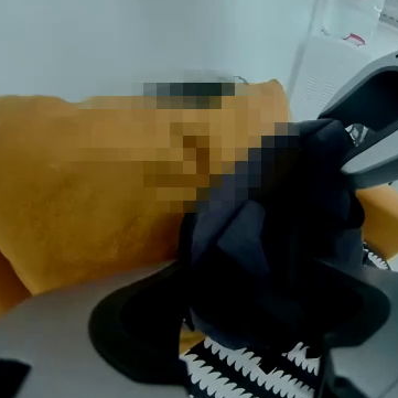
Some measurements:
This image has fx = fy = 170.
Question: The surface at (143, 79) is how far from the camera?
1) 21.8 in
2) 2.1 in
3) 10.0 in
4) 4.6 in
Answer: 3

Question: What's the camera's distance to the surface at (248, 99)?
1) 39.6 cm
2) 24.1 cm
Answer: 2

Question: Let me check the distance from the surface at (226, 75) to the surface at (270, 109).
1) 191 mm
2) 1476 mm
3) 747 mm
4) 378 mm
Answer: 1

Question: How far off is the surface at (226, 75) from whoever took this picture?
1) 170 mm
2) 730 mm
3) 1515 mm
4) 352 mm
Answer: 4

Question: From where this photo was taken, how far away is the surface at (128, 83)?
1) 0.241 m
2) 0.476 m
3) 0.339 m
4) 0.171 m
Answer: 1

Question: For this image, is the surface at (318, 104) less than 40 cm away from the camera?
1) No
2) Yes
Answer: 1

